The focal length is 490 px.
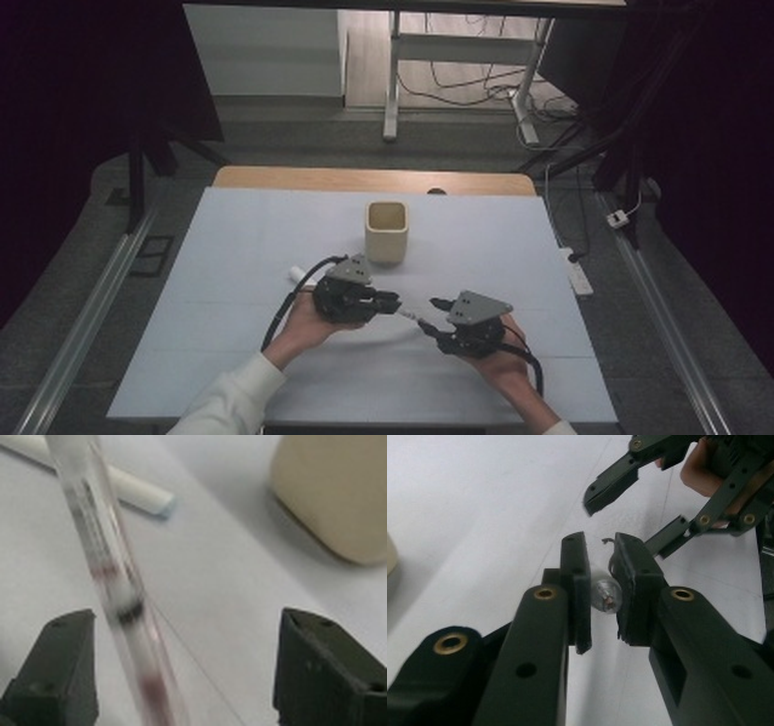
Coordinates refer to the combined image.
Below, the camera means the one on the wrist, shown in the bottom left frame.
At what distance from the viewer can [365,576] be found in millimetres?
255

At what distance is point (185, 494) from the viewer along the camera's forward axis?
260 millimetres

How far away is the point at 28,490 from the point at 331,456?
0.142 m

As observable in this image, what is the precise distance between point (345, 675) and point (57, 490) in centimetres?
19.0

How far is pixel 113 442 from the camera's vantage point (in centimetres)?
27.5

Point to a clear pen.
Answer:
(117, 578)

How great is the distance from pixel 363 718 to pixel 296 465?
0.645ft

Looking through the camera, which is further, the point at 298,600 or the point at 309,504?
the point at 309,504

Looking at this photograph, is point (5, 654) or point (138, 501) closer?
point (5, 654)

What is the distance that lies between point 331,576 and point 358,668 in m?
0.173

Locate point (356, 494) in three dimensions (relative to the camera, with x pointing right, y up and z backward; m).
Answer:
(0.072, 0.037, -0.230)

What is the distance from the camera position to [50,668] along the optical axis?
3.07 inches

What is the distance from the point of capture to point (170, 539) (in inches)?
9.21

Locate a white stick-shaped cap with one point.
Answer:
[39, 447]

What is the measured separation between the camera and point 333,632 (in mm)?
94

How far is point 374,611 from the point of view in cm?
23.9

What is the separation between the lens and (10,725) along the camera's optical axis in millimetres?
66

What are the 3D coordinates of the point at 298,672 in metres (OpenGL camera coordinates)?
(0.020, -0.018, -0.095)

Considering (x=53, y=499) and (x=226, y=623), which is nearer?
(x=226, y=623)
